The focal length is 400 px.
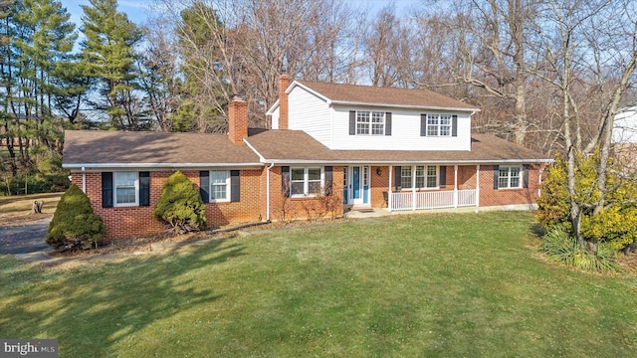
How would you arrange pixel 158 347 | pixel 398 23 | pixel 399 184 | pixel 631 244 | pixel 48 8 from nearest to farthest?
pixel 158 347 < pixel 631 244 < pixel 399 184 < pixel 48 8 < pixel 398 23

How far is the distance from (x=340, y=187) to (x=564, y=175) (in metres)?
8.09

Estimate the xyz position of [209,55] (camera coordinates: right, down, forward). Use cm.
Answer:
(-809, -919, 2947)

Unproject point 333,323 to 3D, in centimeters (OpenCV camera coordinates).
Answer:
(27, 252, 691)

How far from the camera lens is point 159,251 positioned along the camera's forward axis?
11797mm

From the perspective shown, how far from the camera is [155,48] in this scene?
107 feet

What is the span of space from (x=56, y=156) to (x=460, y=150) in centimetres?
2830

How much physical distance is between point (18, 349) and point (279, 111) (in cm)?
1776

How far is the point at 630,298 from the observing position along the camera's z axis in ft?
27.5

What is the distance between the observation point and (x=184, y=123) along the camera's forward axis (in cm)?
3294

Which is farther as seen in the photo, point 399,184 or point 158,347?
point 399,184

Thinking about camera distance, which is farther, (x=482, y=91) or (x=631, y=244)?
(x=482, y=91)

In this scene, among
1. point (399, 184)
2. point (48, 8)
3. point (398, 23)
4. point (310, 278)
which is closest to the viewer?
point (310, 278)

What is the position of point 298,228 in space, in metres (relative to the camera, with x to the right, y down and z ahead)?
(-0.75, 1.81, 14.59)

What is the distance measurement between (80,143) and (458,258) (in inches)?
544

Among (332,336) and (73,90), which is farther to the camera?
(73,90)

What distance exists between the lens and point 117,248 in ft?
40.1

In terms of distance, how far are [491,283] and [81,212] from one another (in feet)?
37.1

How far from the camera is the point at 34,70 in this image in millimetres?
29438

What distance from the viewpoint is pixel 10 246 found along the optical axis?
12984 mm

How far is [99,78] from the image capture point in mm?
32500

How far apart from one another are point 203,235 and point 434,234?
7943 millimetres

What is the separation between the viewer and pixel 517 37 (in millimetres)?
17422
